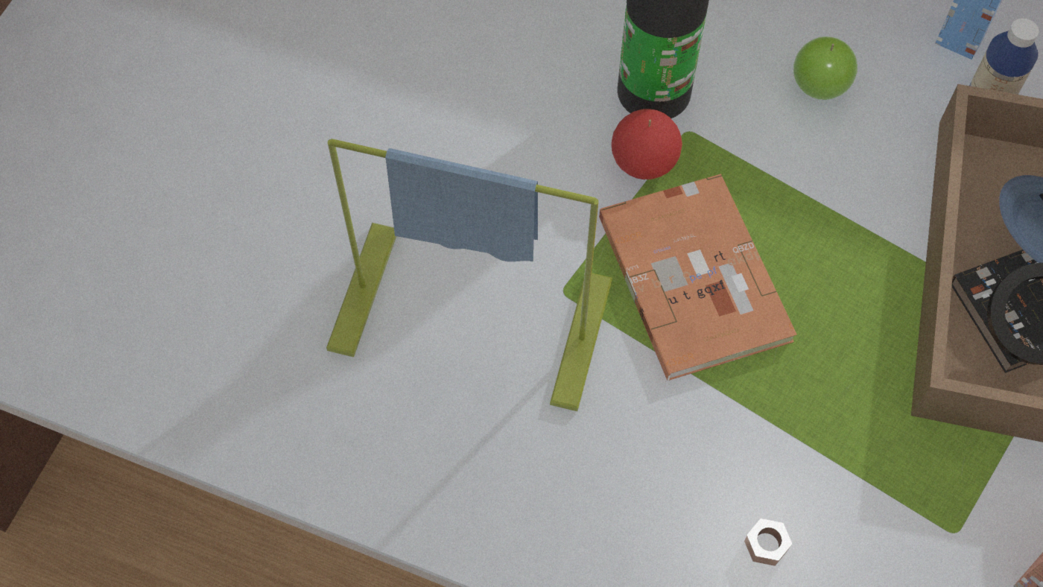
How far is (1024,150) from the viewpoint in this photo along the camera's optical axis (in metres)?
1.56

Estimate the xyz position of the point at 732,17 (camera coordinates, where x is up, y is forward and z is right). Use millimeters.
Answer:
(338, 1655, 259)

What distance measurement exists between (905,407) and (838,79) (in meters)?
0.39

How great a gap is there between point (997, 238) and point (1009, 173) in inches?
3.55

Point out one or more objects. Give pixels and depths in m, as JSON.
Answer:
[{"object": "bottle", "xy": [1009, 59], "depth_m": 1.506}]

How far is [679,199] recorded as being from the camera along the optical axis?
1.51 meters

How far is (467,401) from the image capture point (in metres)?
1.42

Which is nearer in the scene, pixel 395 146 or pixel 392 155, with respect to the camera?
pixel 392 155

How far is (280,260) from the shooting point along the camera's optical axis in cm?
149.7

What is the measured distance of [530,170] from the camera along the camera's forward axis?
61.10 inches

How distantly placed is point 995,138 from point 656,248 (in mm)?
430

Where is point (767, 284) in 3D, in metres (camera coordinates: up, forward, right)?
(0.009, 1.461, 0.267)

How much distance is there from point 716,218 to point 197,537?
1052 millimetres

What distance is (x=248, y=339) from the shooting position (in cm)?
145.1

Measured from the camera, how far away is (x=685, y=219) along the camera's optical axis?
1.50 metres

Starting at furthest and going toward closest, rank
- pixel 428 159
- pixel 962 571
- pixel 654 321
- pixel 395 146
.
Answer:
1. pixel 395 146
2. pixel 654 321
3. pixel 962 571
4. pixel 428 159

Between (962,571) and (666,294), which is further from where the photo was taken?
(666,294)

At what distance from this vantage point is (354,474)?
54.35 inches
